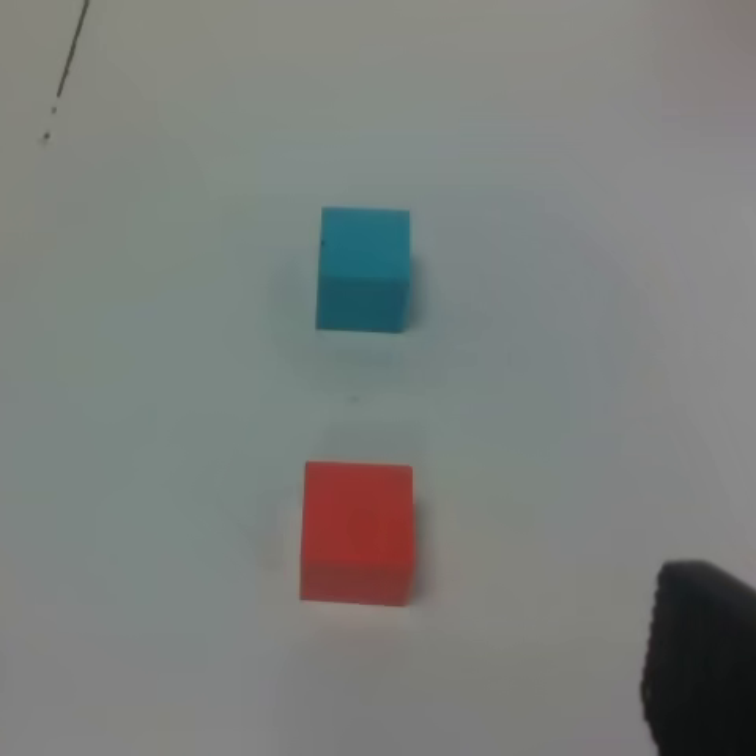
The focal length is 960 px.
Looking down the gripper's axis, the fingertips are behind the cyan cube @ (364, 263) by 302 mm.
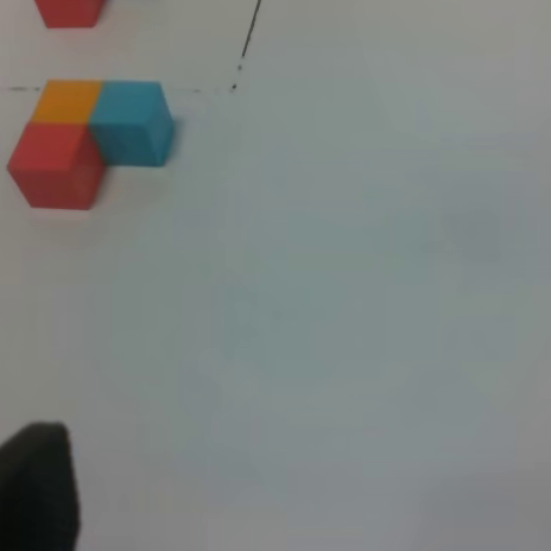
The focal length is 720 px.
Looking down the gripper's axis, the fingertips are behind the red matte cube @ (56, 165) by 337 mm.
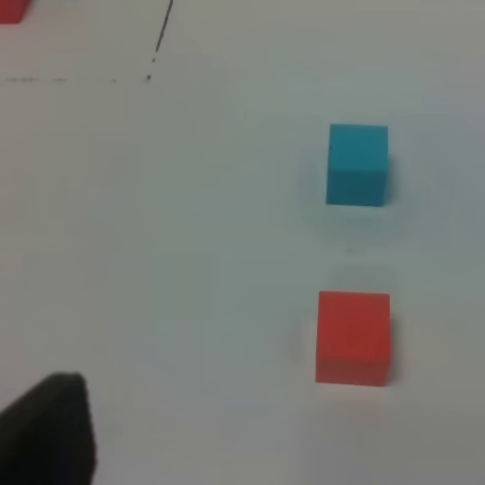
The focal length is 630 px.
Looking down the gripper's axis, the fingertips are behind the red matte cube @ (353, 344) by 193 mm.
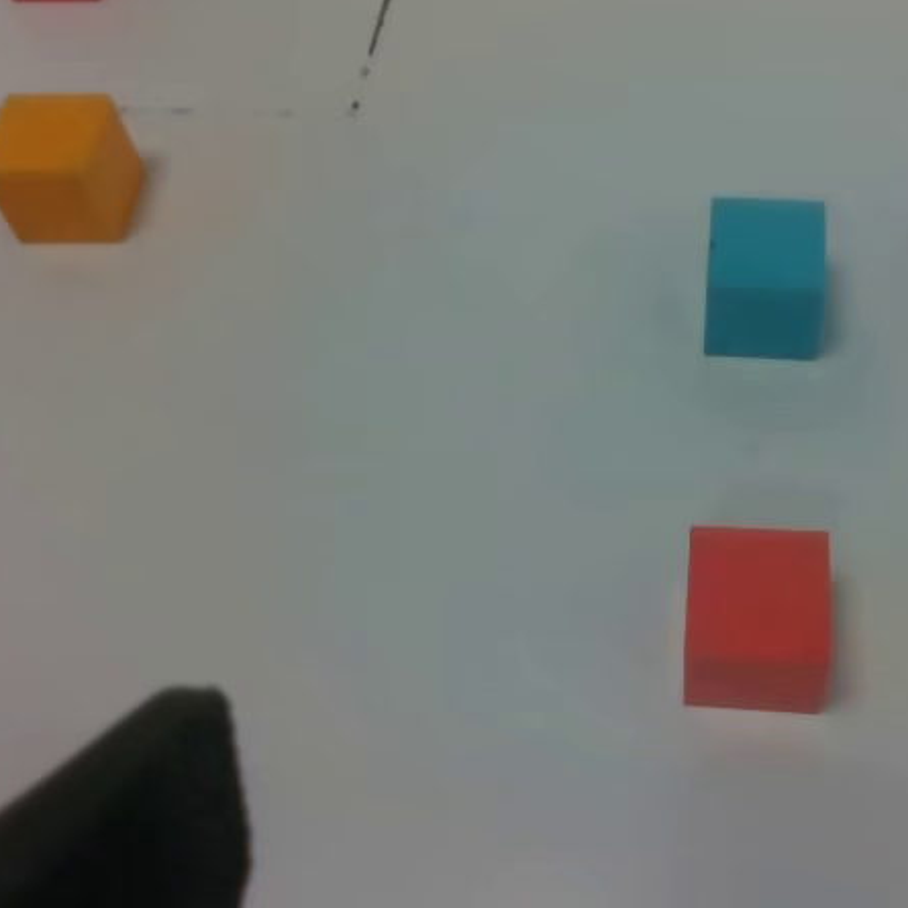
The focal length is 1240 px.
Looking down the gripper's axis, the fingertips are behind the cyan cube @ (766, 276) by 300 mm.
